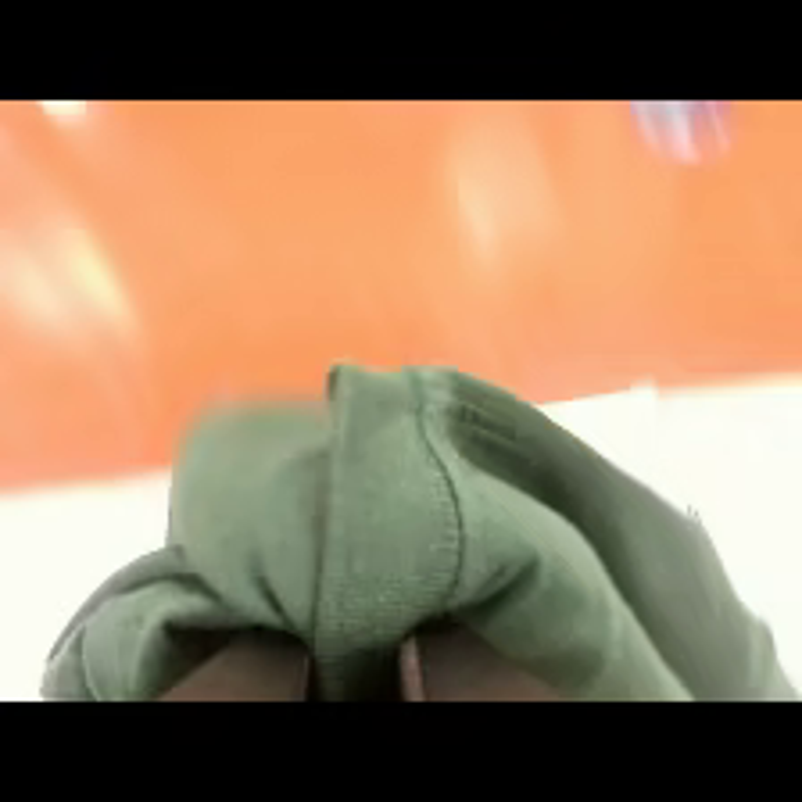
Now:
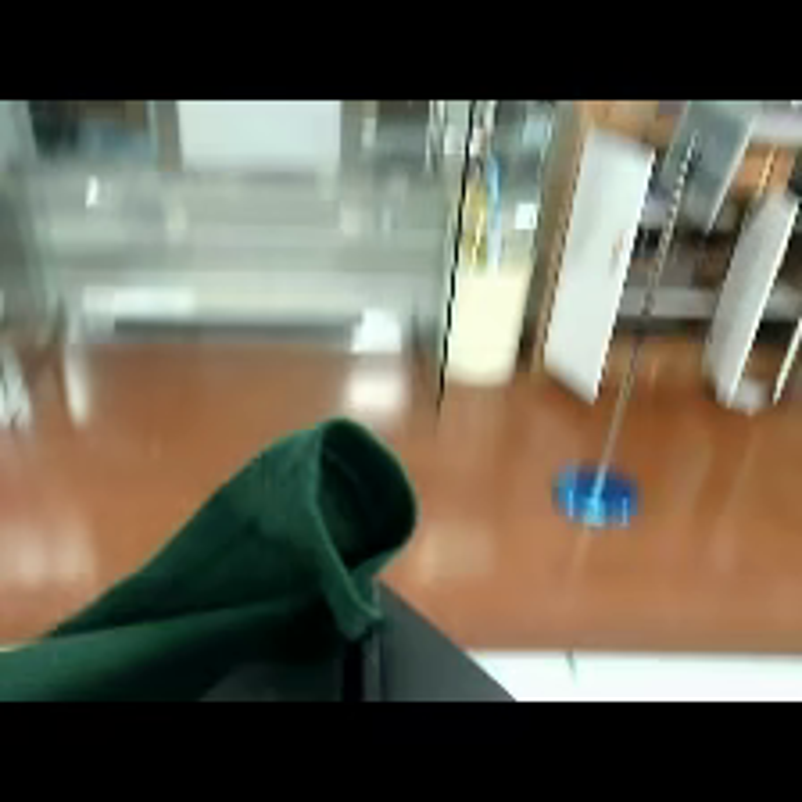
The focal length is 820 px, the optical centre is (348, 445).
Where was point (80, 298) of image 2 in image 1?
out of view
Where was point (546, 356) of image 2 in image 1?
out of view
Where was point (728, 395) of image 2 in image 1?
out of view
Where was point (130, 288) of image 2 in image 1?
out of view
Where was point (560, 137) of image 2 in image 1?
out of view
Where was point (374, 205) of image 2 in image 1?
out of view
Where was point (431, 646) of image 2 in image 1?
on the gripper
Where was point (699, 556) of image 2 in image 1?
out of view
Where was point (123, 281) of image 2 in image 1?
out of view
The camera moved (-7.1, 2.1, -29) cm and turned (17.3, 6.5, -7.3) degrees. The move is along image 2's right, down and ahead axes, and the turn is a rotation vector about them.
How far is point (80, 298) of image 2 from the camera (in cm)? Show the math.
Match in image 1: out of view, so can't triangulate
Depth by eye ≈ 139.1 cm
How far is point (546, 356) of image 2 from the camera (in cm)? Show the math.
Match in image 1: out of view, so can't triangulate
Depth by eye ≈ 132.7 cm
